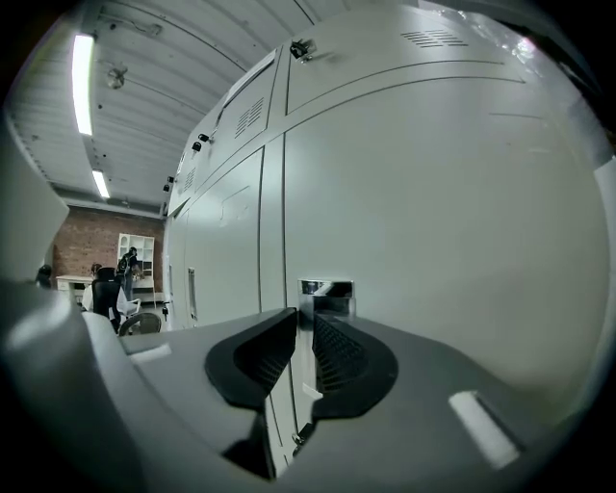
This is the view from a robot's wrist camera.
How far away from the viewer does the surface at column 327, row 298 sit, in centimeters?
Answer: 10.3 centimeters, roughly.
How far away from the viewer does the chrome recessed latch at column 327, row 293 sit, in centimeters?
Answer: 10.3 centimeters, roughly.
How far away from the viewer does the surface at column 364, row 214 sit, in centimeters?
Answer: 8.3 centimeters, roughly.
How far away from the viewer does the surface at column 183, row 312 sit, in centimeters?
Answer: 28.3 centimeters, roughly.
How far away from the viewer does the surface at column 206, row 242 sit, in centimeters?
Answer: 20.5 centimeters, roughly.
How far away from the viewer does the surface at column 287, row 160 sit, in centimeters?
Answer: 12.2 centimeters, roughly.
